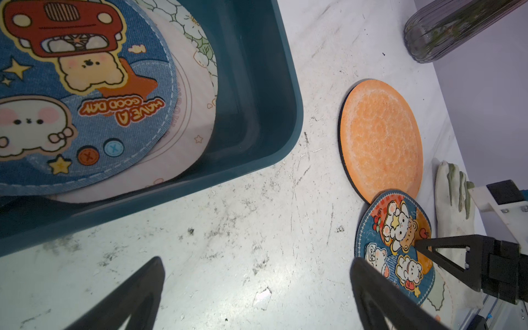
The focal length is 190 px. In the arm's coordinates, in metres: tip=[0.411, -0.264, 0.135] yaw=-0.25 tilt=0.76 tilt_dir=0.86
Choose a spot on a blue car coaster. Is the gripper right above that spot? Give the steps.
Blue car coaster: at (71, 100)
Spot straight below the gripper: (219, 234)
Gap right in the picture ≈ -0.124 m
Gap up in the picture ≈ 0.103 m
Picture right, in the arm's axes = (cos(yaw), sin(yaw)) = (cos(-0.25), sin(-0.25)) = (0.969, -0.247)
Picture up, in the arm's axes = (-sin(yaw), cos(yaw)) = (0.247, 0.969)
Move = gap right × picture right + gap up × picture up = -0.124 × (0.969, -0.247) + 0.103 × (0.247, 0.969) = (-0.095, 0.130) m
Goal = tip + move = (0.411, -0.264) + (-0.095, 0.130) = (0.316, -0.134) m
Distance to move = √((-0.095)² + 0.130²) = 0.161 m
Lined up (within 0.02 m)? 0.161 ≥ 0.02, so no
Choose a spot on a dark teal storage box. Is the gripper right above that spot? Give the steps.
Dark teal storage box: at (256, 100)
Spot straight below the gripper: (219, 234)
Gap right in the picture ≈ 0.033 m
Gap up in the picture ≈ 0.142 m
Picture right, in the arm's axes = (cos(yaw), sin(yaw)) = (cos(-0.25), sin(-0.25)) = (0.969, -0.247)
Picture up, in the arm's axes = (-sin(yaw), cos(yaw)) = (0.247, 0.969)
Move = gap right × picture right + gap up × picture up = 0.033 × (0.969, -0.247) + 0.142 × (0.247, 0.969) = (0.067, 0.129) m
Goal = tip + move = (0.411, -0.264) + (0.067, 0.129) = (0.478, -0.135) m
Distance to move = √(0.067² + 0.129²) = 0.145 m
Lined up (within 0.02 m)? 0.145 ≥ 0.02, so no
